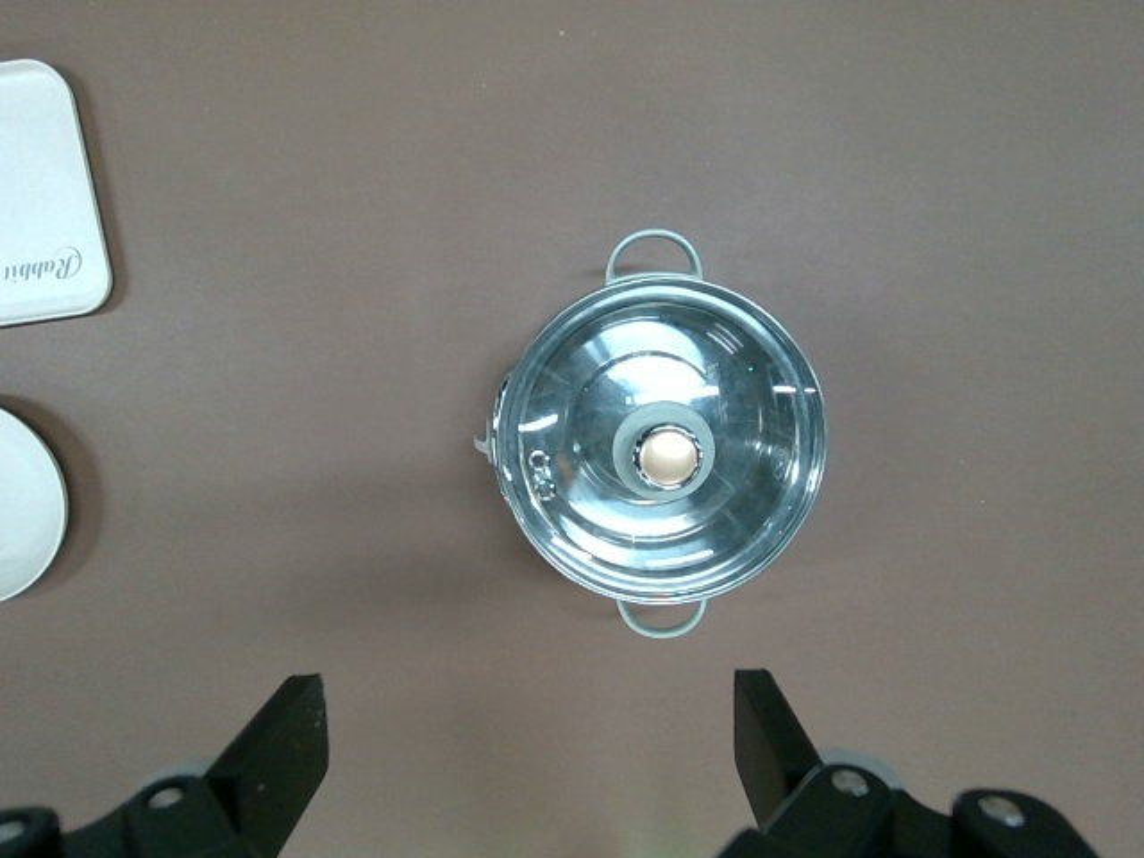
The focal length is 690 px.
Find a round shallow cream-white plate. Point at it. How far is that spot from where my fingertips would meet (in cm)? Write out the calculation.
Where the fingertips would meet: pixel (531, 683), depth ≈ 16.4 cm
Round shallow cream-white plate: pixel (33, 496), depth ≈ 65.3 cm
Forward = object depth - fingertip depth = 65.3 - 16.4 = 48.9 cm
Right of the fingertips ≈ -50.7 cm
Down from the fingertips ≈ 0.1 cm
Straight-line distance = √(forward² + right² + down²) = √(48.9² + (-50.7)² + 0.1²) = 70.4 cm
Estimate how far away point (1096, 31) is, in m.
0.585
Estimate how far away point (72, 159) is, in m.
0.613
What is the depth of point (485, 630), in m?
0.667
